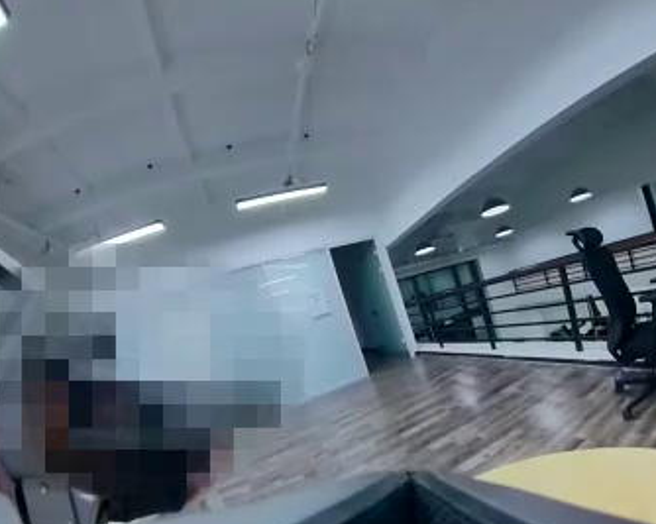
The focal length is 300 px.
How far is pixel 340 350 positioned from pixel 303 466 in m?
2.563

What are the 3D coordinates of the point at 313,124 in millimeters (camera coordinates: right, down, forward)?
(-238, -1786, 3892)

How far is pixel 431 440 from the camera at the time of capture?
1.769 m

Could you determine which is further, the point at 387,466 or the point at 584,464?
the point at 387,466

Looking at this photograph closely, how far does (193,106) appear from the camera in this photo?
3.223m

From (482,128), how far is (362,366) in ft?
12.388

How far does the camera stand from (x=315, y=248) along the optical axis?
5.007 metres

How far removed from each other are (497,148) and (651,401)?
2.539m

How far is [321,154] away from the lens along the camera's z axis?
4516 mm

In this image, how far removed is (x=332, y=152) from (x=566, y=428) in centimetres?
446.4

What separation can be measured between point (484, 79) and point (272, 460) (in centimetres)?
424.8

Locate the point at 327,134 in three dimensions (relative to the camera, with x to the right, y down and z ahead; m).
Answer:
(-0.060, -1.767, 4.144)

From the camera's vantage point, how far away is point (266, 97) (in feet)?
11.091

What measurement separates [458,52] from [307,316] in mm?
4014

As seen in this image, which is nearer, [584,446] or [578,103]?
[584,446]

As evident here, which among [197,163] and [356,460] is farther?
[197,163]

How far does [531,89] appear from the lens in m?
2.049

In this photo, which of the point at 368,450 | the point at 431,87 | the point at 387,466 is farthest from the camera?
the point at 431,87

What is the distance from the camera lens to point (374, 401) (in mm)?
3198

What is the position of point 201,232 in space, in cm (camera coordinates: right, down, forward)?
(-198.6, -49.1, 476.7)

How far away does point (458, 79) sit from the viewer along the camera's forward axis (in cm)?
284.2

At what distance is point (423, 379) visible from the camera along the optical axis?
330.6cm

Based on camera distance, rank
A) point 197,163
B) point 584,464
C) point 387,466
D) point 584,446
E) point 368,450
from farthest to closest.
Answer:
1. point 197,163
2. point 368,450
3. point 387,466
4. point 584,446
5. point 584,464
